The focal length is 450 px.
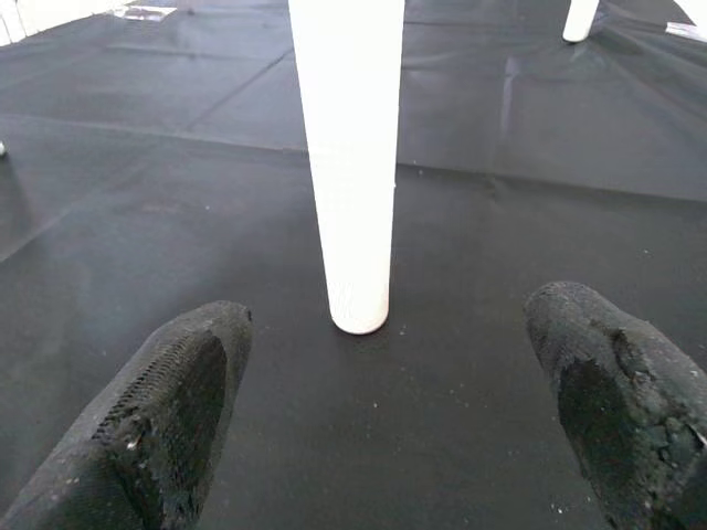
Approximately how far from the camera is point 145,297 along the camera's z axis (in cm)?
26.2

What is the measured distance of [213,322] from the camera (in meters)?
0.084

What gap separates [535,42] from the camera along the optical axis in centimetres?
56.9

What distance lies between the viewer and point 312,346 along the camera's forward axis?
23.5cm

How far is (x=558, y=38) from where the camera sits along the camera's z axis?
57.8 centimetres

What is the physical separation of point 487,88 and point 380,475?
418 mm

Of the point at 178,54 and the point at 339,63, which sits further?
the point at 178,54

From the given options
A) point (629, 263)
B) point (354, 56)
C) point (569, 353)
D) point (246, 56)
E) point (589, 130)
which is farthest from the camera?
point (246, 56)

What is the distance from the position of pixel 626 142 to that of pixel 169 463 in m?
0.433

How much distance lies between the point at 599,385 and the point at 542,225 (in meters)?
0.253

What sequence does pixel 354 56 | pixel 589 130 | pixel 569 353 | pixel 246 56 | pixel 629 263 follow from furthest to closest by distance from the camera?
1. pixel 246 56
2. pixel 589 130
3. pixel 629 263
4. pixel 354 56
5. pixel 569 353

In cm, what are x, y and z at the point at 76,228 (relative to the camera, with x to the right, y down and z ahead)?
(-19.4, -2.3, 31.3)

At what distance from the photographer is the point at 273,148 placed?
389mm

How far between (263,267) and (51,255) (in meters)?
0.141

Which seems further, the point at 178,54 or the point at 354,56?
the point at 178,54

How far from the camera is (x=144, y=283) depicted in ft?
0.889

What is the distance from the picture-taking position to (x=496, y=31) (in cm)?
60.5

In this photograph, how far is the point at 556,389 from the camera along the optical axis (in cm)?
8.9

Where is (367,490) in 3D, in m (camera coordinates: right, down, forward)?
(0.005, 0.094, 0.183)

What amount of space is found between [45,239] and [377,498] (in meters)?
0.274

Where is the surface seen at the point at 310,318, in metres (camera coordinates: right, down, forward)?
(-0.024, 0.032, 0.248)

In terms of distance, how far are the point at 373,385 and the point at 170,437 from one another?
15.9cm

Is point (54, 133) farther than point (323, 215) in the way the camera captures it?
Yes
